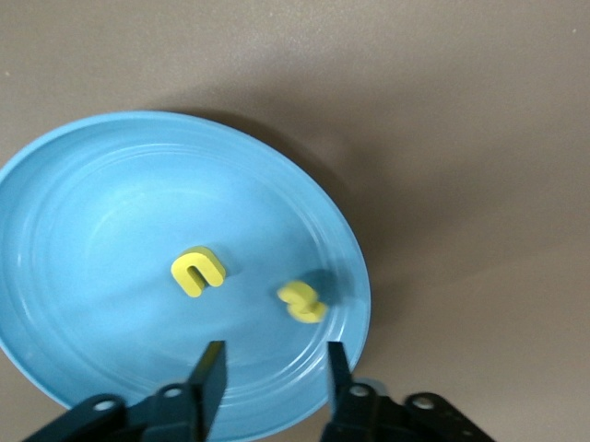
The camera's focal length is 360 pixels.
(1) How much distance lies between the blue plate @ <84, 193> and the spot at pixel <147, 25>, point to point, in metres? Return JSON.
Solution: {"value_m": 0.083}
(2) How far does the spot at pixel <149, 62> lie from the point of view of this shot, in metres? Return JSON.
Solution: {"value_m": 0.156}
(3) Is the spot at pixel <147, 25> less than 0.27 metres away from where the picture was taken? Return JSON.
Solution: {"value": true}
(4) i need the depth for the blue plate @ <84, 193>
Use metres. Return JSON.
Solution: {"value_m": 0.172}
(5) does the spot at pixel <271, 180> exceed 0.28 metres in distance from the camera
Return JSON.
Solution: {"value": false}
(6) Camera distance of the spot at pixel <111, 307>, in metres? Return JSON.
Solution: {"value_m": 0.198}
